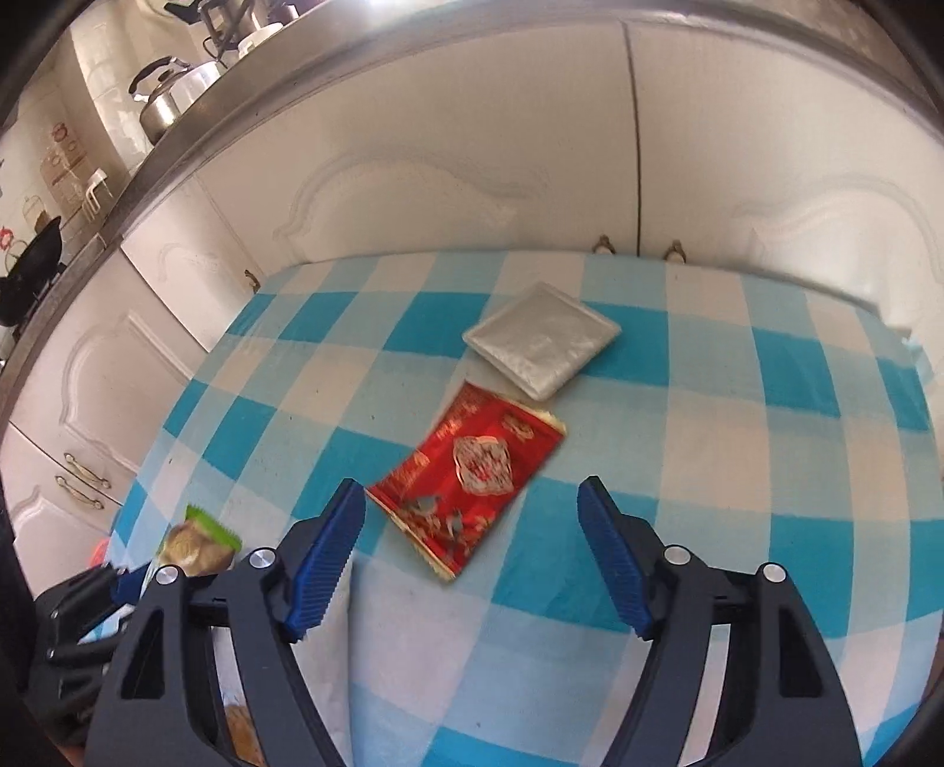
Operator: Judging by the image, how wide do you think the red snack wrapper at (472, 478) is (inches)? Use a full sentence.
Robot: The red snack wrapper at (472, 478) is approximately 1.7 in in width.
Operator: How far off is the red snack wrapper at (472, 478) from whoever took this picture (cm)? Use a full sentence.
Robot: The red snack wrapper at (472, 478) lies at roughly 14.5 cm from the camera.
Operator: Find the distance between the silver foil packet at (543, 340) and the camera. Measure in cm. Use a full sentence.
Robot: Along the camera's viewing axis, the silver foil packet at (543, 340) is 18.5 cm out.
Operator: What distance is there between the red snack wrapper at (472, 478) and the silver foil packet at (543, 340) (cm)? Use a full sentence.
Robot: Measured point to point, the red snack wrapper at (472, 478) and the silver foil packet at (543, 340) are 8.2 cm apart.
